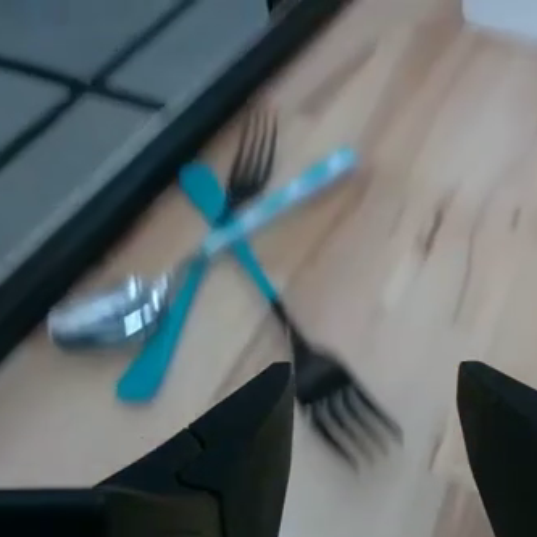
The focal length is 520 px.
**Question:** Quick sanity check: is the fork @ x=333, y=387 closer than 7 centimeters to the end effector tips?
(1) No
(2) Yes
**Answer:** (1)

